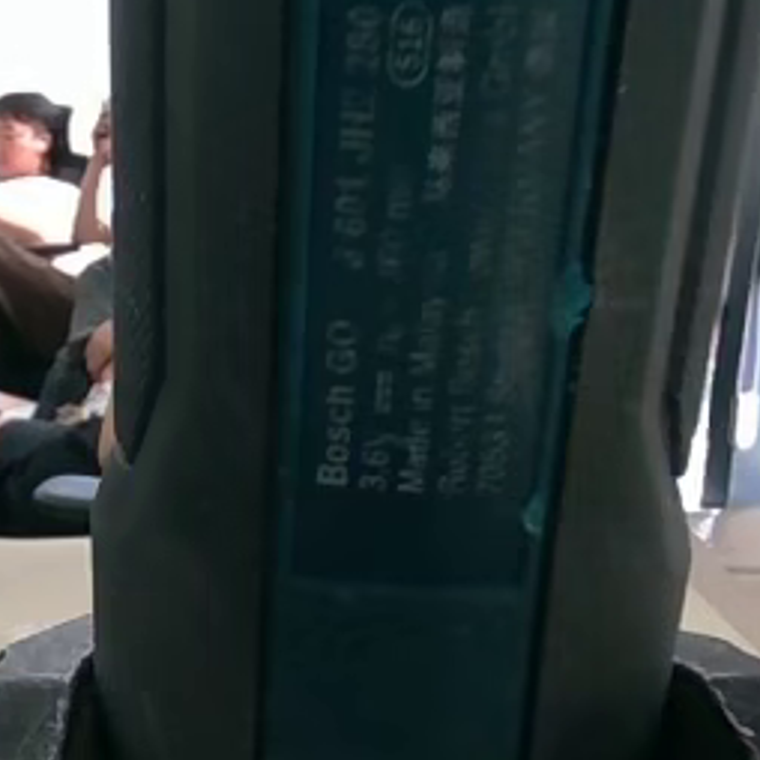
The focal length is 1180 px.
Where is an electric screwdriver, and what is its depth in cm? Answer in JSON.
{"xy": [435, 46], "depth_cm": 5.6}
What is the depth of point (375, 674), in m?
0.065
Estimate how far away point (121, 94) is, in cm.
6.3
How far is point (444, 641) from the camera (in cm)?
6.4
